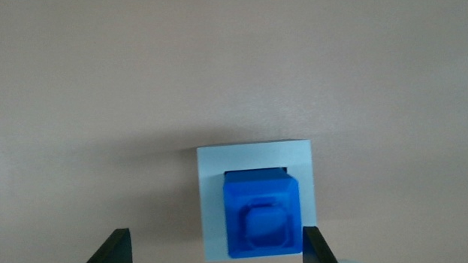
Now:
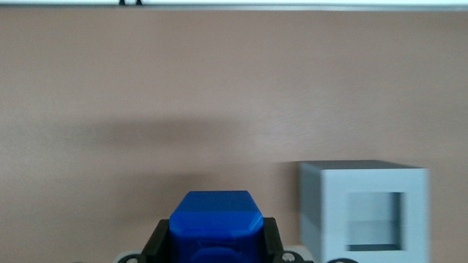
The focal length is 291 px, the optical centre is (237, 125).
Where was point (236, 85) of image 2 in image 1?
[131, 63]
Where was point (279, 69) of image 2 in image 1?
[175, 43]
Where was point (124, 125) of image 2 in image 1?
[21, 115]
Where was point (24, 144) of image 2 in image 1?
out of view
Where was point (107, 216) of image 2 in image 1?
[9, 210]
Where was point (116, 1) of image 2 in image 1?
out of view
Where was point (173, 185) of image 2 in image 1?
[76, 172]
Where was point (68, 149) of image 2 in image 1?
out of view
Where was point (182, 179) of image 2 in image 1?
[84, 165]
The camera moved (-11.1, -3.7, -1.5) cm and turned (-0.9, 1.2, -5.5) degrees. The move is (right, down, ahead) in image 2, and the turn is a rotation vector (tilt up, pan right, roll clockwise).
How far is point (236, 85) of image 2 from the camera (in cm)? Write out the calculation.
Match in image 1: (131, 63)
Lens distortion: small
With the camera's turn undone = (131, 63) rotated by (0.9, -1.2, 5.5) degrees = (130, 47)
Disparity in x = 130 - 236 = -106 px
Pixels from centre = 130 - 237 = -107 px
Depth = (focal length * move right - pixels from centre * move ahead) / disparity = (291 * (-11.1) - (-107) * (-1.5)) / (-106) = (-3230.1 - 160.5) / (-106) = -3390.6 / (-106) = 32.0 cm
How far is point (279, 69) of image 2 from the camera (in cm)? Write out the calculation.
Match in image 1: (175, 43)
Lens distortion: small
With the camera's turn undone = (175, 43) rotated by (0.9, -1.2, 5.5) degrees = (177, 32)
Disparity in x = 177 - 279 = -102 px
Pixels from centre = 177 - 237 = -60 px
Depth = (focal length * move right - pixels from centre * move ahead) / disparity = (291 * (-11.1) - (-60) * (-1.5)) / (-102) = (-3230.1 - 90) / (-102) = -3320.1 / (-102) = 32.5 cm
